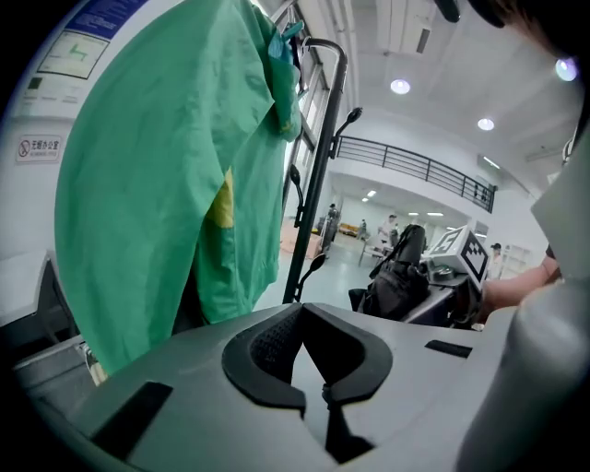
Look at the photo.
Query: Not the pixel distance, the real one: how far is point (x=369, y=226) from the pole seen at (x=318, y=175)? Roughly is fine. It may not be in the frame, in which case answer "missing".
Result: approximately 4.8 m
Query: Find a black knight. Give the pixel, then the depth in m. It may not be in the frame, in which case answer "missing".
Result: missing
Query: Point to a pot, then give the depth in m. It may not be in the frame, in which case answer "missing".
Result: missing
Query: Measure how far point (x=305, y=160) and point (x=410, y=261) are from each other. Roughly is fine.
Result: approximately 3.6 m
